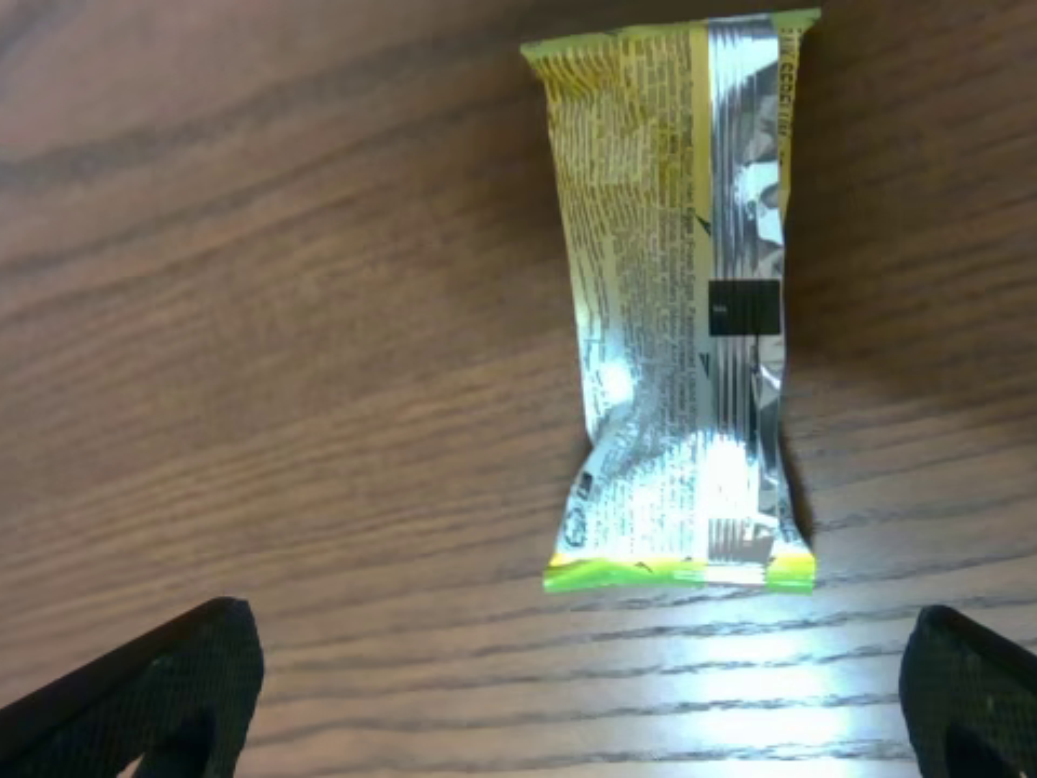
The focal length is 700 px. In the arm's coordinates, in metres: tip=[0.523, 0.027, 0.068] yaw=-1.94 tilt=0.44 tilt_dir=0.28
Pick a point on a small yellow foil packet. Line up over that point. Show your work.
Small yellow foil packet: pixel (672, 94)
Where the gripper would land: (636, 533)
Gap right in the image ~ 0.005 m
Gap up in the image ~ 0.084 m
Image right, in the arm's axes = (cos(yaw), sin(yaw)) = (cos(-1.94), sin(-1.94)) = (-0.361, -0.933)
Image up, in the arm's axes = (-sin(yaw), cos(yaw)) = (0.933, -0.361)
Move = gap right * image right + gap up * image up = 0.005 * (-0.361, -0.933) + 0.084 * (0.933, -0.361) = (0.077, -0.035) m
New position = tip + move = (0.523, 0.027) + (0.077, -0.035) = (0.600, -0.008) m
Length of the move = sqrt(0.077**2 + (-0.035)**2) = 0.085 m
Lined up already (within 0.02 m)? 0.085 >= 0.02, so no
